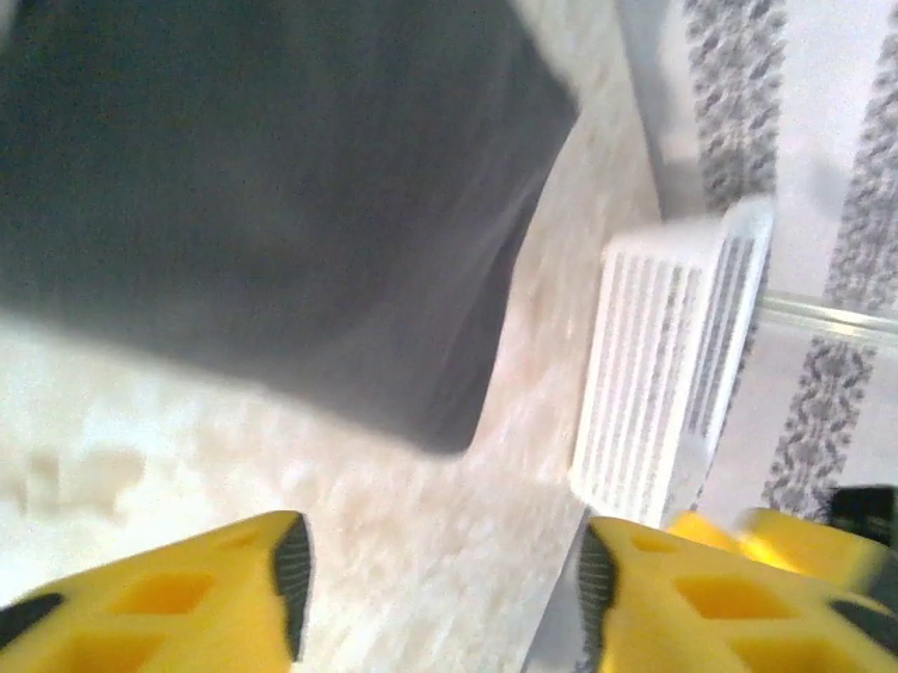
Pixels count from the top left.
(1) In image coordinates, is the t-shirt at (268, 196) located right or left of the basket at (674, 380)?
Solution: left
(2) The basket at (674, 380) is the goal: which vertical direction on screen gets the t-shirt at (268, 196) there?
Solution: down
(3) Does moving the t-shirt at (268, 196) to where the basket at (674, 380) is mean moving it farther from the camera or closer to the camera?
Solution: farther
